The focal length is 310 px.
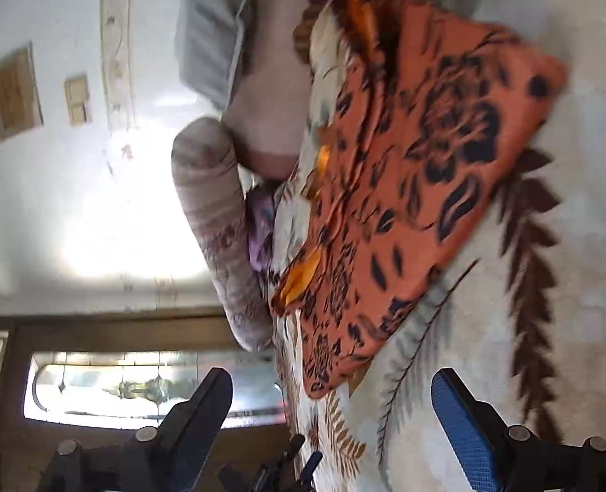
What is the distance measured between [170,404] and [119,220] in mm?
795

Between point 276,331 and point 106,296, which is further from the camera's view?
point 106,296

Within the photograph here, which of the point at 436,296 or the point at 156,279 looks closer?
the point at 436,296

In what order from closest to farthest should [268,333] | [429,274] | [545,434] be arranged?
[545,434] → [429,274] → [268,333]

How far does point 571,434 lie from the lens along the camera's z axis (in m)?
0.072

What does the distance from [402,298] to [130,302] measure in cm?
151.7

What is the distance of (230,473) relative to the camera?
1.160 ft

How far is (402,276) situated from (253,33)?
0.523m

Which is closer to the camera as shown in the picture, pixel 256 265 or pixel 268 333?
pixel 256 265

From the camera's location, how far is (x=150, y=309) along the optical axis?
1.370 m

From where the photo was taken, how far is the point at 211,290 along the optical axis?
1487 millimetres

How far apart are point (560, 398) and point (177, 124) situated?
101.8 cm

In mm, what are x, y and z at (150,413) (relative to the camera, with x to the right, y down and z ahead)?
(-678, 686, 1055)

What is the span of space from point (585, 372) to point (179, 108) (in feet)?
3.284

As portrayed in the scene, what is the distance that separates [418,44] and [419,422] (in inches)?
11.35

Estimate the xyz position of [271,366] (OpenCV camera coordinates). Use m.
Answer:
(-0.149, 0.536, 1.299)

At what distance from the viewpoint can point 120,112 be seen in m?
0.774

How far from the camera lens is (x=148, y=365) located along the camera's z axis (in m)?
1.196

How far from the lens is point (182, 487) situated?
0.206 ft

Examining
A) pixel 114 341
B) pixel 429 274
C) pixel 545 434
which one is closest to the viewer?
pixel 545 434

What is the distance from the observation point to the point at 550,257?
103 mm

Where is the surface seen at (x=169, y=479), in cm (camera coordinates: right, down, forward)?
(-3.8, 6.1, 5.9)

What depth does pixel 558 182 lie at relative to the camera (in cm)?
9.8
